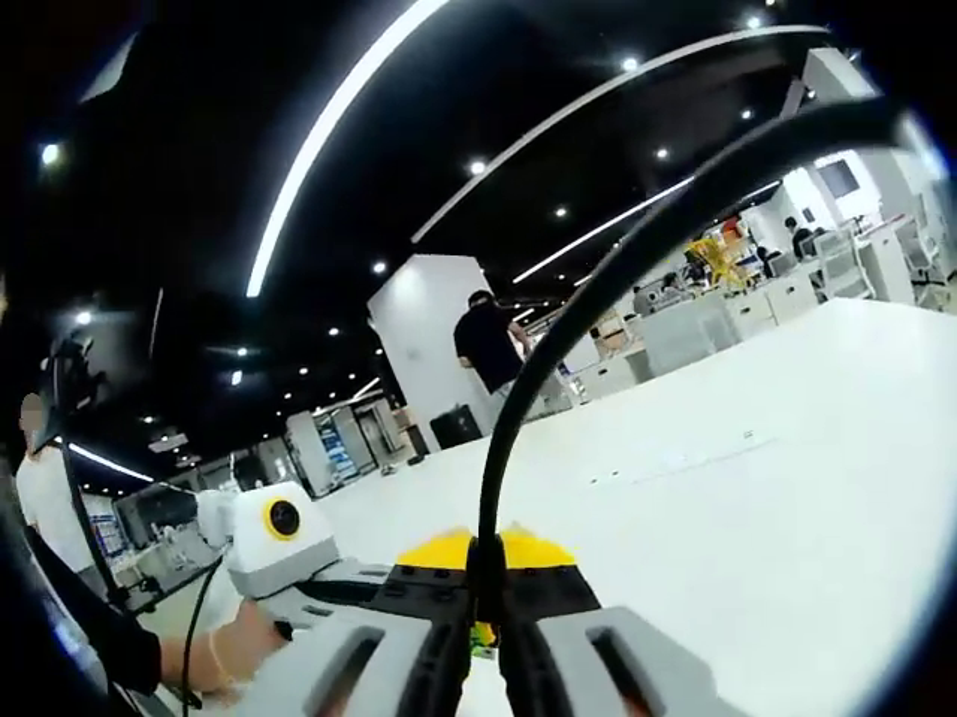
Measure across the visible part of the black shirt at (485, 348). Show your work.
Actual size ≈ 39.5 cm
Edge pixels: (470, 362), (508, 330)
Size in pixels = sqrt((508 - 470)^2 + (362 - 330)^2) = 50 px
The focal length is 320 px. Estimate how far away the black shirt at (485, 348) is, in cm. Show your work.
Distance = focal length * actual size / size in pixels = 320 * 39.5 / 50 = 252.8 cm
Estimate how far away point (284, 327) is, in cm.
355.2
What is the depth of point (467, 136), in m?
2.121
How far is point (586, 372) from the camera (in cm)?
230.5
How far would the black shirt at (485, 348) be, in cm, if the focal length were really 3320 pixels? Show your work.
Distance = focal length * actual size / size in pixels = 3320 * 39.5 / 50 = 2622.8 cm
